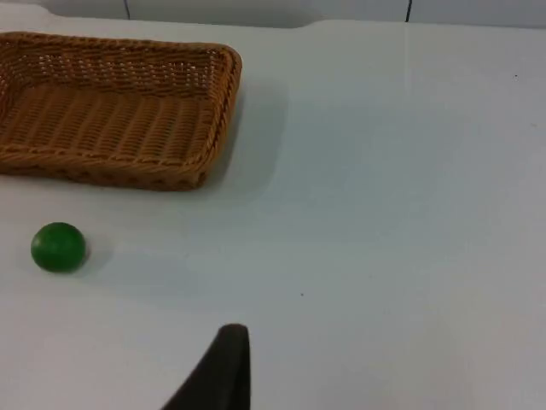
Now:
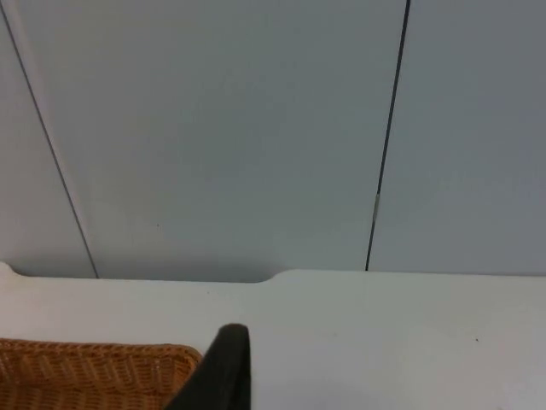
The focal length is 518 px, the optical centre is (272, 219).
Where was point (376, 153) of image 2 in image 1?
out of view
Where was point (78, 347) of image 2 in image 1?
[116, 41]
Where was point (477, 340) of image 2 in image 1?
[516, 76]
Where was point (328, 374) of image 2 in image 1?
[361, 96]
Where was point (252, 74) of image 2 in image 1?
out of view
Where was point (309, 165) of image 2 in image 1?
out of view
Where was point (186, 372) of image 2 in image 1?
[221, 71]
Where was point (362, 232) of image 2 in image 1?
out of view
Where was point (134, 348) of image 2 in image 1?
[171, 44]
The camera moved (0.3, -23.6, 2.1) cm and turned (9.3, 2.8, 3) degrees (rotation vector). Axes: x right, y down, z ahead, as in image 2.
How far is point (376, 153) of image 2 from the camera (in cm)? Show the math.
Match in image 1: out of view, so can't triangulate
Depth by eye ≈ 60.9 cm
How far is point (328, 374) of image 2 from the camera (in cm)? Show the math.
Match in image 1: (361, 96)
Lens distortion: small
Corrected for the turn = (361, 96) rotated by (-9.3, -2.8, -3) degrees = (329, 179)
Disparity in y = 179 − 374 = -195 px
Pixels from centre = 179 − 219 = -40 px
Depth = (focal length × move down − pixels from centre × move ahead) ÷ disparity = (518 × (-23.6) − (-40) × 2.1) ÷ (-195) = (-12224.8 − (-84)) ÷ (-195) = -12140.8 ÷ (-195) = 62.3 cm
